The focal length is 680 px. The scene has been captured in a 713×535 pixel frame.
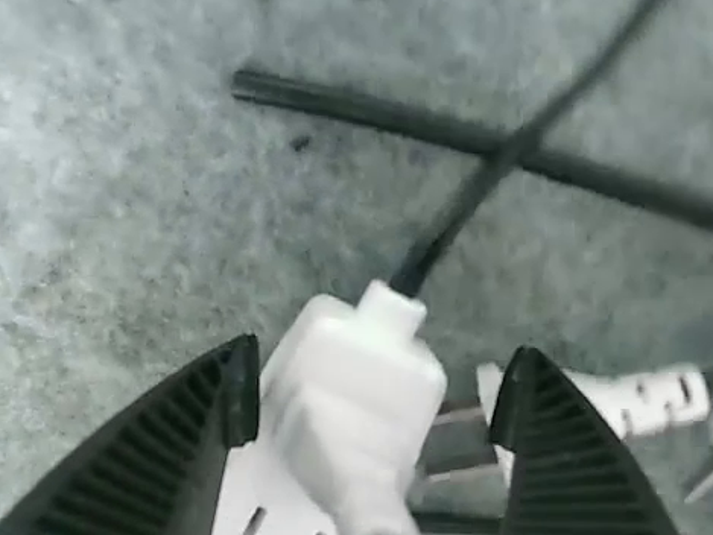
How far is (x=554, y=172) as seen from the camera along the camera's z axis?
129 mm

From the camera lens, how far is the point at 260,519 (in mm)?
134

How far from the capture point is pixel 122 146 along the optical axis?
0.127 meters

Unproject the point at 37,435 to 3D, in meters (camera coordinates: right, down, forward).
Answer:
(-0.067, 0.035, 0.141)

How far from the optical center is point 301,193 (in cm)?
13.0

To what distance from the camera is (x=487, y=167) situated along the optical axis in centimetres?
12.9

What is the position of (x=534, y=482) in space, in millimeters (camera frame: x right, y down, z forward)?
(23, 28, 92)

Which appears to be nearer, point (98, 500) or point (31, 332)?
point (98, 500)

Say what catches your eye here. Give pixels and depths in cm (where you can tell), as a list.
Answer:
- slotted outlet socket (272, 532): 13.5 cm
- white plug (350, 395)

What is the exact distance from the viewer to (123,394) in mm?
139

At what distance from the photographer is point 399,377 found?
0.116m

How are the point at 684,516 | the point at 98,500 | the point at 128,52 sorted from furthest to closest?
the point at 684,516
the point at 128,52
the point at 98,500

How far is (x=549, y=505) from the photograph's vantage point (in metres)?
0.089

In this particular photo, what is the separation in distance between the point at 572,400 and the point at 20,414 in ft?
0.355

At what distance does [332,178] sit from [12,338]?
7.2cm

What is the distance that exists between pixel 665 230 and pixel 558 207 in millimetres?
20
